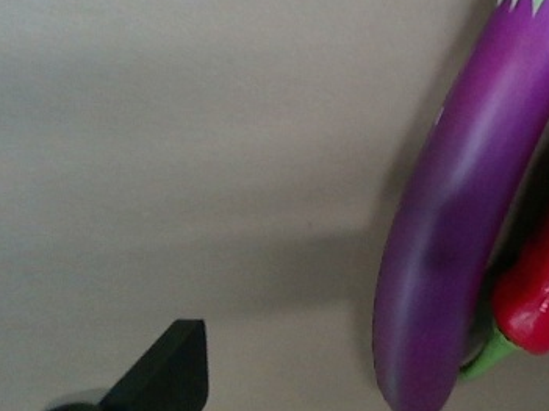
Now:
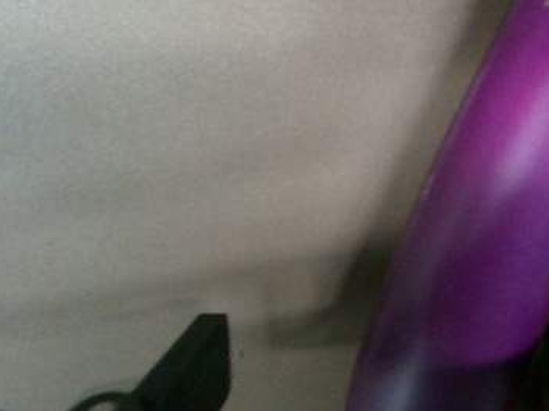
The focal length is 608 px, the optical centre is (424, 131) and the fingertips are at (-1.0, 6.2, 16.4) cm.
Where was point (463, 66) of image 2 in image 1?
[465, 44]
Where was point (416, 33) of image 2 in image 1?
[437, 23]
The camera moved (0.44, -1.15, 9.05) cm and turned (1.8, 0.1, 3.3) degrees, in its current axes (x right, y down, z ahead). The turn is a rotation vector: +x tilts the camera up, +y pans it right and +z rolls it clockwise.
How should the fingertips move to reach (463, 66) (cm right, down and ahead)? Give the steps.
In image 1: (465, 44)
Lens distortion: small
Corrected for the turn = (465, 44) rotated by (-1.8, -0.1, -3.3) degrees = (459, 61)
Disparity in y = 61 - 66 = -5 px, too small to triangulate
Depth by eye ~ 15.0 cm
Right of the camera = (x - centre x) * depth / focal length = (463 - 424) * 15.0 / 608 = 1.0 cm
Down from the camera = (y - centre y) * depth / focal length = (66 - 131) * 15.0 / 608 = -1.6 cm
From the fingertips = (right, down, depth) - fingertips = (1.0, -1.6, 15.0) - (-1.0, 6.2, 16.4) = (2.0, -7.8, -1.4) cm
If I closed now, would that point be between the fingertips? no
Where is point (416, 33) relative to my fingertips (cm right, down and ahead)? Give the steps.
In image 1: (437, 23)
Lens distortion: small
Corrected for the turn = (437, 23) rotated by (-1.8, -0.1, -3.3) degrees = (430, 42)
Disparity in x = 430 - 416 = 14 px
Pixels from centre = 430 - 424 = 6 px
Depth = (focal length * move right - pixels from centre * move ahead) / disparity = (608 * 0.44 - 6 * 9.05) / 14 = (267.52 - 54.3) / 14 = 213.22 / 14 = 15.2 cm
Right of the camera = (x - centre x) * depth / focal length = (416 - 424) * 15.2 / 608 = -0.2 cm
Down from the camera = (y - centre y) * depth / focal length = (33 - 131) * 15.2 / 608 = -2.4 cm
From the fingertips = (right, down, depth) - fingertips = (-0.2, -2.4, 15.2) - (-1.0, 6.2, 16.4) = (0.8, -8.6, -1.2) cm
If I closed now, would that point be between the fingertips? no
